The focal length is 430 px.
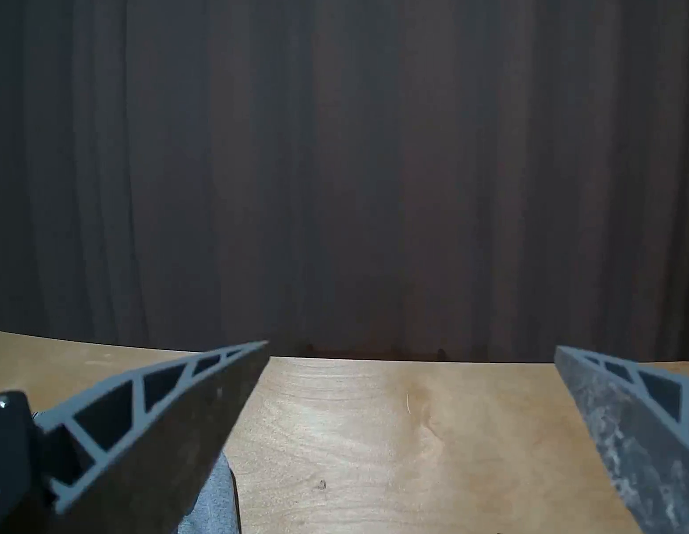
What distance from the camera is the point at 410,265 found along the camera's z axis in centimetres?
111.1

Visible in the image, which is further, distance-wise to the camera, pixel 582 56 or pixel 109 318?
pixel 109 318

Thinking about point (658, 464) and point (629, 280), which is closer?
point (658, 464)

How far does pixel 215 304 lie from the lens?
48.11 inches

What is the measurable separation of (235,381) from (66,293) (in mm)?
1421

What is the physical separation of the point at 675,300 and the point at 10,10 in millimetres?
1998

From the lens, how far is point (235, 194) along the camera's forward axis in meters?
1.128

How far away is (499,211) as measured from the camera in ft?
3.320

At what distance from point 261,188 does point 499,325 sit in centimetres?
71.4

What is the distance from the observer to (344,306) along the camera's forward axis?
117.3 centimetres

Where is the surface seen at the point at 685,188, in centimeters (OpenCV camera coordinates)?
(83.6, -18.5, 90.0)

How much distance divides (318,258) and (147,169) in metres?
0.500

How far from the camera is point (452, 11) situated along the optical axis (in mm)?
905

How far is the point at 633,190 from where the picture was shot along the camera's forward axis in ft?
3.045

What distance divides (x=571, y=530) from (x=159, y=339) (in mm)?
1220

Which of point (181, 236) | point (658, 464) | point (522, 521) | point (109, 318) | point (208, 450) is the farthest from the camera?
point (109, 318)

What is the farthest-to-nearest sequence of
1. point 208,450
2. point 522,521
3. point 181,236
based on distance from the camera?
point 181,236 → point 522,521 → point 208,450

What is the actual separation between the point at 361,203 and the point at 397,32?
42.4 centimetres

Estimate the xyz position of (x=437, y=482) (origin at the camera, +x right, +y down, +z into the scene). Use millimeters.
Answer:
(67, 163, 319)

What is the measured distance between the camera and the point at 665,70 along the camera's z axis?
835 mm

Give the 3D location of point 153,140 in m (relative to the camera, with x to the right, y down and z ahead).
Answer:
(-0.499, -0.320, 1.117)

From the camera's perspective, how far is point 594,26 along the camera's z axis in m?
0.842

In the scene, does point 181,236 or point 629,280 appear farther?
point 181,236
